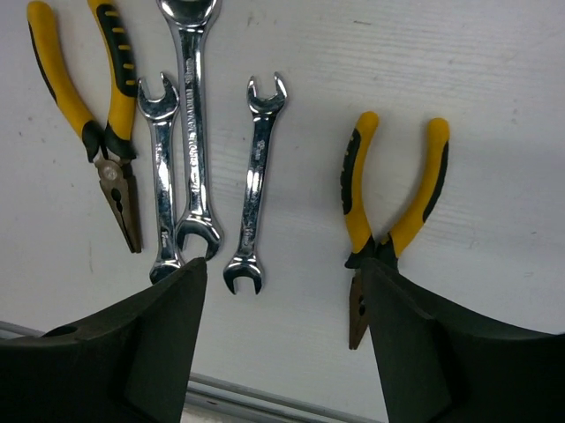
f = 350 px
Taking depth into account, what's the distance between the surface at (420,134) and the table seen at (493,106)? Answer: Just about 4.0 cm.
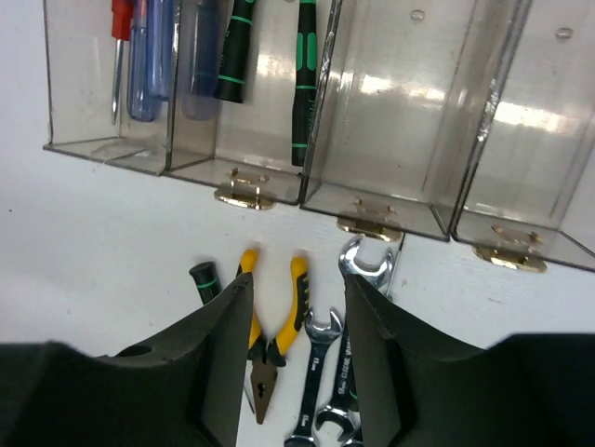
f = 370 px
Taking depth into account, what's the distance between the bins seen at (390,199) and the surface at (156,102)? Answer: Just about 17.1 cm.
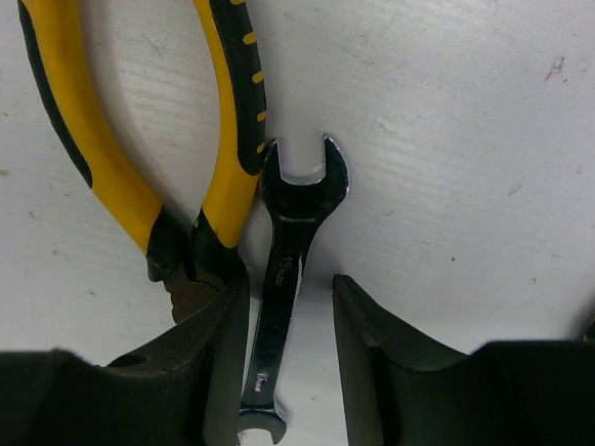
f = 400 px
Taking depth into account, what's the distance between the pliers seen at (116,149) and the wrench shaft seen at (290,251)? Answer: Just about 6.2 cm.
